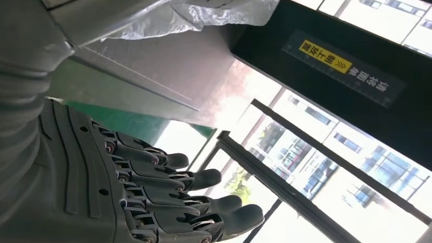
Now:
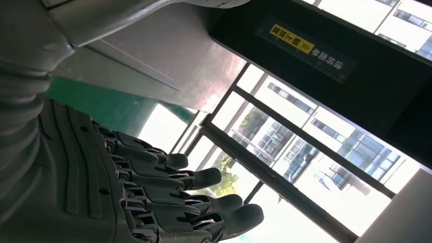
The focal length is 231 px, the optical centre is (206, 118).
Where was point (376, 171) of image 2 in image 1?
[404, 189]
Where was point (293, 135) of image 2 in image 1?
[312, 149]
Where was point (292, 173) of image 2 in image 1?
[312, 188]
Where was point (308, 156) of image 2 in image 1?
[328, 171]
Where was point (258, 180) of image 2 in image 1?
[277, 198]
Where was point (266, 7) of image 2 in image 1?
[294, 22]
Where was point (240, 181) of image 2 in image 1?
[256, 196]
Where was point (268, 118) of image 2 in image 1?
[286, 130]
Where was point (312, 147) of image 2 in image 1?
[332, 161]
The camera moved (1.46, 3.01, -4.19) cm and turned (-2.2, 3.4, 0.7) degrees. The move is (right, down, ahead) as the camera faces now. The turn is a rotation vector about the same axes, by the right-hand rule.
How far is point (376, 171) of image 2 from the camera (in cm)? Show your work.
Same point in image 1: (404, 189)
Lens distortion: small
With the camera's turn undone = (404, 189) rotated by (2.2, -3.4, -0.7) degrees = (380, 174)
Disparity in x = 380 − 376 = 4 px, too small to triangulate
Depth ≈ 207.1 cm
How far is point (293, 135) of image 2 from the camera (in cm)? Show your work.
Same point in image 1: (312, 149)
Lens distortion: small
With the camera's turn undone = (312, 149) rotated by (2.2, -3.4, -0.7) degrees = (296, 138)
Disparity in x = 296 − 293 = 3 px, too small to triangulate
Depth ≈ 232.8 cm
